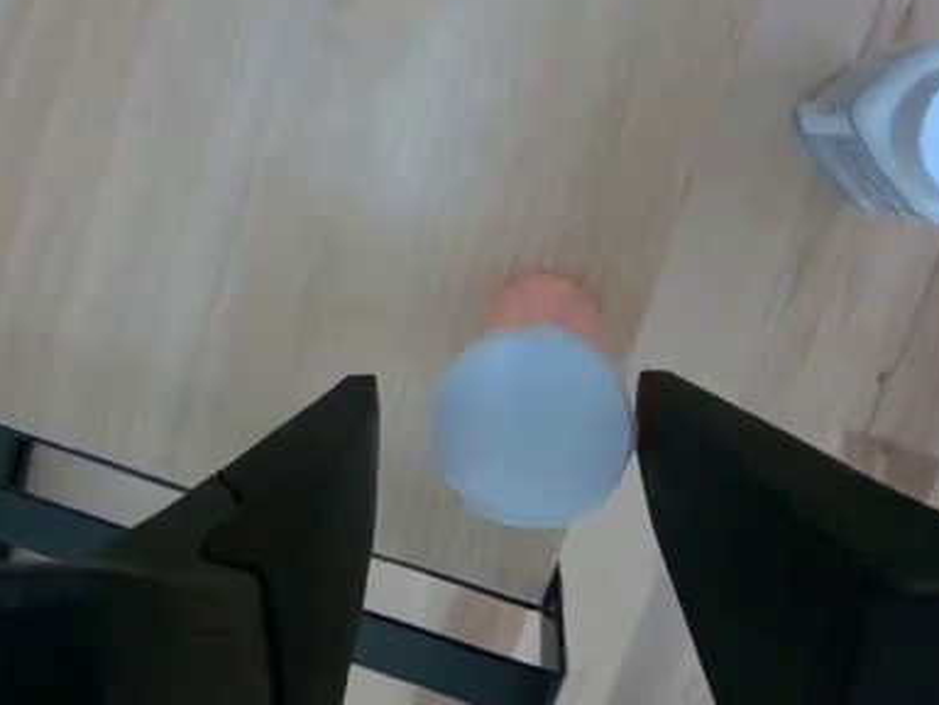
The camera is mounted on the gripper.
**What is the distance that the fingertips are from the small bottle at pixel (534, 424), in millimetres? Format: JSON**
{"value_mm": 11}

